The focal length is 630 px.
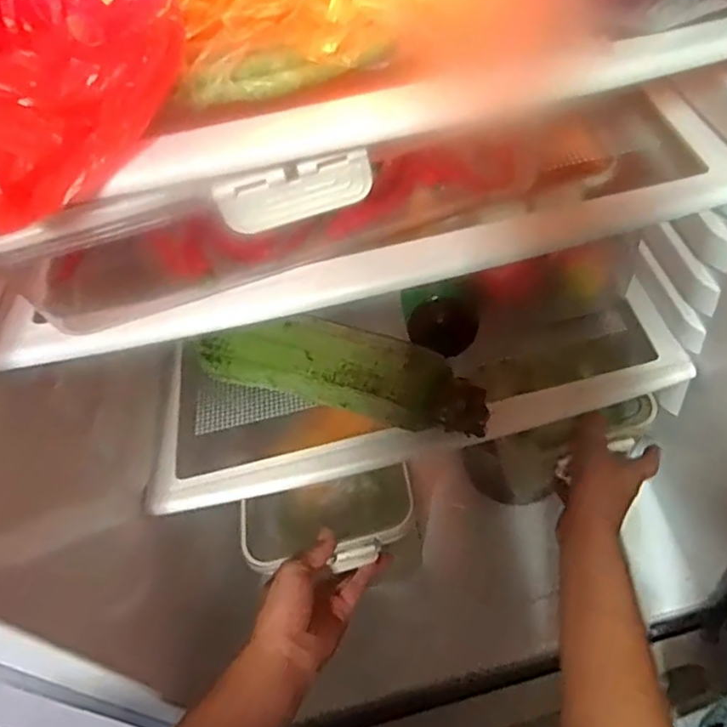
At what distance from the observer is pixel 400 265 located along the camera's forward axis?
0.345m

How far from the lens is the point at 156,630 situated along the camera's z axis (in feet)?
1.847

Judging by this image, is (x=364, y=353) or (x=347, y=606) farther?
(x=347, y=606)

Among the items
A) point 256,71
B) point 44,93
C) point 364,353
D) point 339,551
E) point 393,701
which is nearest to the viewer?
point 44,93

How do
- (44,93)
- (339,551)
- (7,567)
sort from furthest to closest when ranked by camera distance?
1. (339,551)
2. (7,567)
3. (44,93)

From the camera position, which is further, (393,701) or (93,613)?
(393,701)

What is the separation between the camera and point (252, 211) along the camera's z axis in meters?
0.292

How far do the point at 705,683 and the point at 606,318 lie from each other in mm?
361

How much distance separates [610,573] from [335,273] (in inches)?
11.15

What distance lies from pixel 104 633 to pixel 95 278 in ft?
0.996

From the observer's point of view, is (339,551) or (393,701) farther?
(393,701)

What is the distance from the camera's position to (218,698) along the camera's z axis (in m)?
0.463

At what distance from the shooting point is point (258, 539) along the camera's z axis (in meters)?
0.700

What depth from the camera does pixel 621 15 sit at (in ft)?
0.791

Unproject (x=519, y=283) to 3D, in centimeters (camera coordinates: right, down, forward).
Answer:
(12.5, -6.4, 48.6)

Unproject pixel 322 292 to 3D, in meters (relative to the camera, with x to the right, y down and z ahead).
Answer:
(-0.021, -0.040, 0.345)

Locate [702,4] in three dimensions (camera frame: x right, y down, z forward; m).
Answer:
(0.148, -0.156, 0.240)

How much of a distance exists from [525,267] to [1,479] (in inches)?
14.78

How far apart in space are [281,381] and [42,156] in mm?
270

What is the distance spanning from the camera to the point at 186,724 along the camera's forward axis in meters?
0.452

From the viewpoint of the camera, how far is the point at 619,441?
53.1cm

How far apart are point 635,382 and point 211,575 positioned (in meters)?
0.383

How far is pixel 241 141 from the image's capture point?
27.5 cm
